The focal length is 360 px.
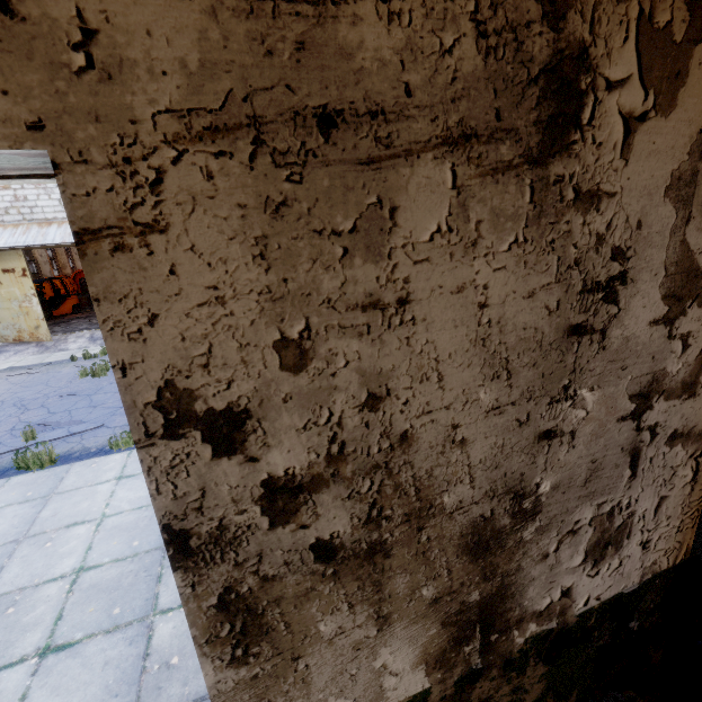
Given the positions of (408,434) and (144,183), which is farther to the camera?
(408,434)

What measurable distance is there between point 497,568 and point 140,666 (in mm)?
3662

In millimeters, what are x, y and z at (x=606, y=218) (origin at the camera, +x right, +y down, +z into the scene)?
(1094, -569, 1548)

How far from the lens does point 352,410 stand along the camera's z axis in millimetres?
1380

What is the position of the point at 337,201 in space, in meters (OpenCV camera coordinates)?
(-0.04, -0.48, 1.16)

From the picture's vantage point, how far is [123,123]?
93cm

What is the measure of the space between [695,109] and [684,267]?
690 millimetres

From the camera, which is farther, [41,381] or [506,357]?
[41,381]

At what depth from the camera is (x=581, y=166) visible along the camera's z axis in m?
1.44

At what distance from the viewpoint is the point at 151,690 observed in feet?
10.6

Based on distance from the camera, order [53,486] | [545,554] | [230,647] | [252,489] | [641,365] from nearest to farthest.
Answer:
[252,489] → [230,647] → [641,365] → [545,554] → [53,486]

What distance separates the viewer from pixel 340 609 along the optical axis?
163 centimetres

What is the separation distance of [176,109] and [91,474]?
754 cm

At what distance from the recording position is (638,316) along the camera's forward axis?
5.83ft

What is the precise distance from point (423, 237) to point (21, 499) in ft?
26.1

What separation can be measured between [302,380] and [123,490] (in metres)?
6.35

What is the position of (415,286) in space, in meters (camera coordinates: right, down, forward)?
(0.24, -0.24, 1.33)

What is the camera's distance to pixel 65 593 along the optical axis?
13.9ft

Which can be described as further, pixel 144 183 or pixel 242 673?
pixel 242 673

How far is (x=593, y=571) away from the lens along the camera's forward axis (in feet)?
7.43

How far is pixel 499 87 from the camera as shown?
1237mm

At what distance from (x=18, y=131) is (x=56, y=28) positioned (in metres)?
0.25

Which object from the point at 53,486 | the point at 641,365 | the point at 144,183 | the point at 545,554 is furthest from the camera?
the point at 53,486
